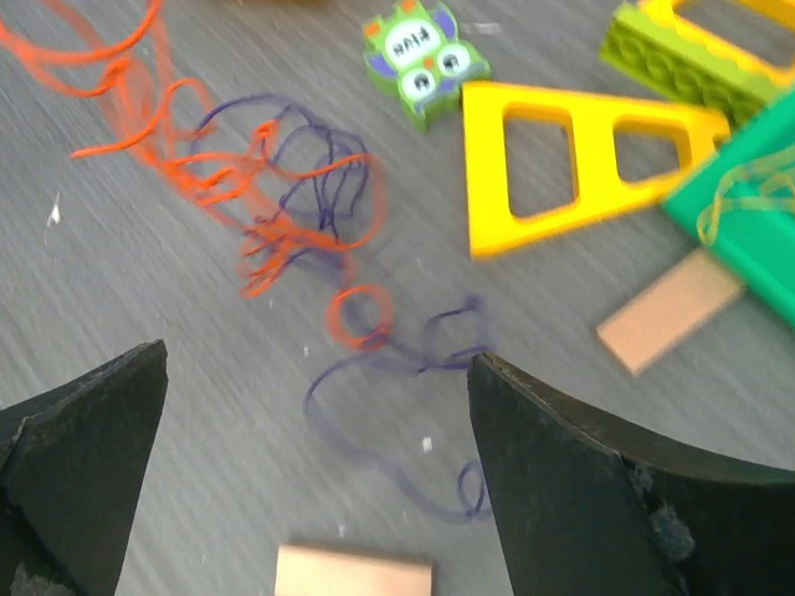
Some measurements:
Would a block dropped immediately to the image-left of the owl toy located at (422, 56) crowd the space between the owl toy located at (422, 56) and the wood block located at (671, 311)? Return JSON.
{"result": "no"}

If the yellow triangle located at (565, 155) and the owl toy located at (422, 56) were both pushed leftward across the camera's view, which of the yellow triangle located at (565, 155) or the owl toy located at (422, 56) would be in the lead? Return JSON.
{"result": "the owl toy"}

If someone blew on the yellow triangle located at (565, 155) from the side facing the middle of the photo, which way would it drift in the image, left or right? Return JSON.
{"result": "right"}

